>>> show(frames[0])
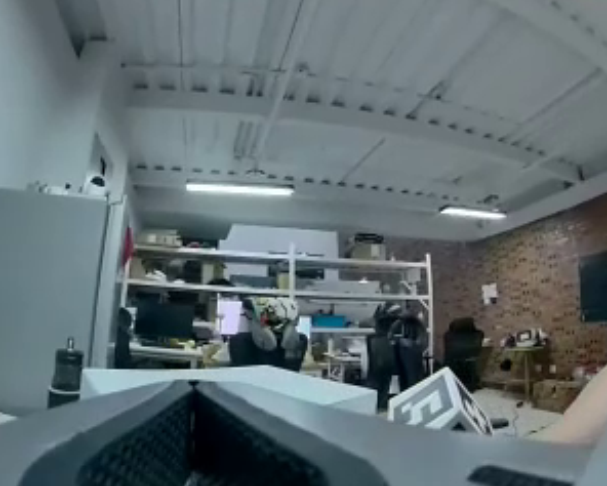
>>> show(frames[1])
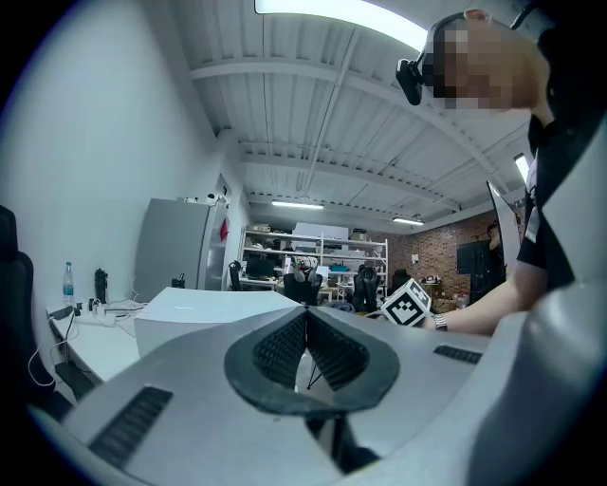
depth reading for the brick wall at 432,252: 3.56 m
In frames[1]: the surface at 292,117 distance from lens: 1.53 m
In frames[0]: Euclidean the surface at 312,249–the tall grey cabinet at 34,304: 3.98 m
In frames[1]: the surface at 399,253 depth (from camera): 4.91 m
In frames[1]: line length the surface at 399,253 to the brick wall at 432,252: 1.39 m
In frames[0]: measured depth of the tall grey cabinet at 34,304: 0.70 m
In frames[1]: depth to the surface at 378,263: 4.12 m
